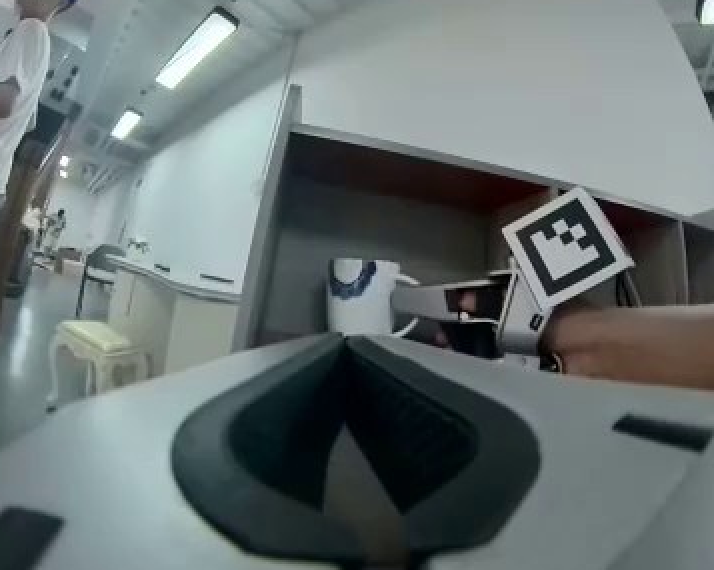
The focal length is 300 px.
Estimate the camera's range to the cup seen at (361, 295). Use a full sentence.
=> The camera's distance to the cup seen at (361, 295) comes out to 0.294m.
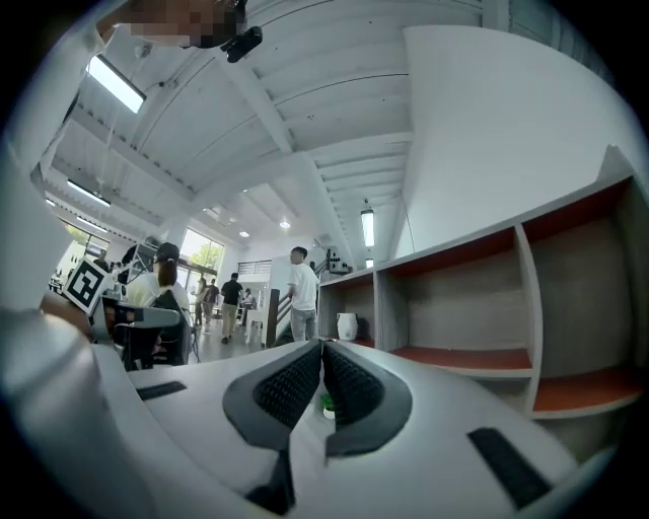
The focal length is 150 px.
Estimate the camera's range to the cup seen at (347, 325). Use a full sentence.
=> The camera's distance to the cup seen at (347, 325) comes out to 0.514m.
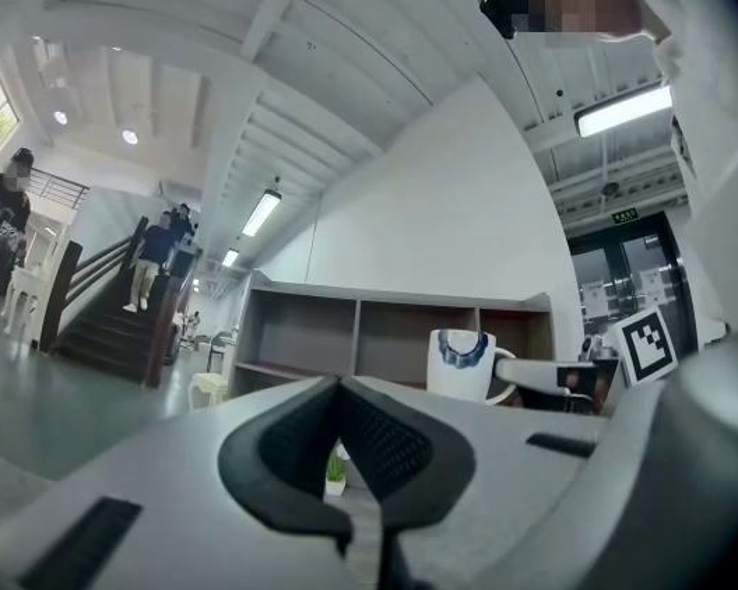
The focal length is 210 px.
Estimate the camera's range to point (155, 350). Tell me briefly.
=> The camera's distance to point (155, 350) comes out to 1.754m.
